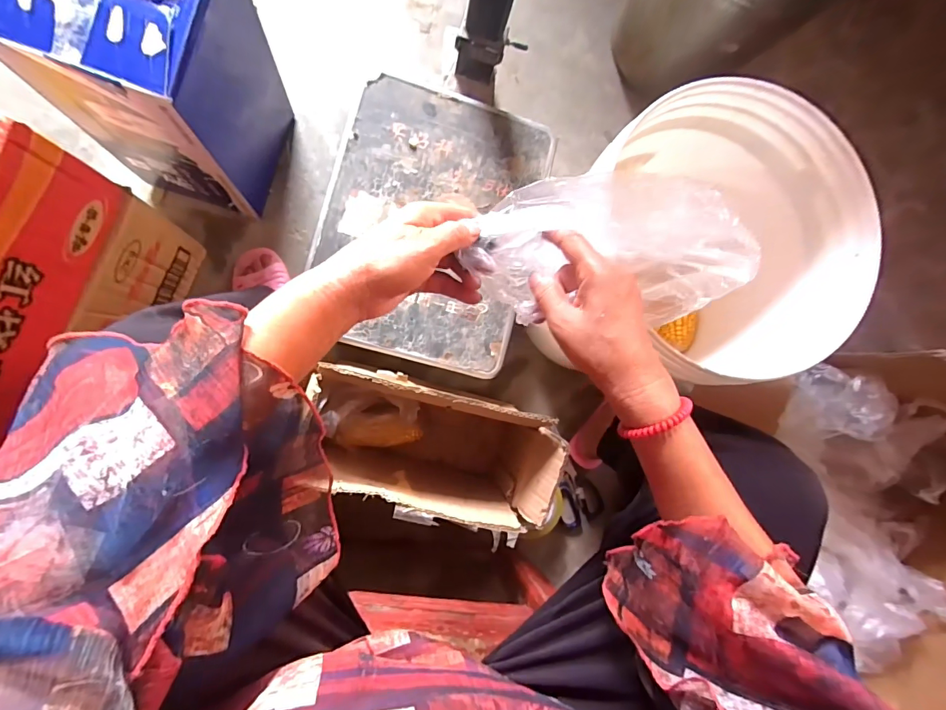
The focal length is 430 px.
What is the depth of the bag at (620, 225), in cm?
35.3
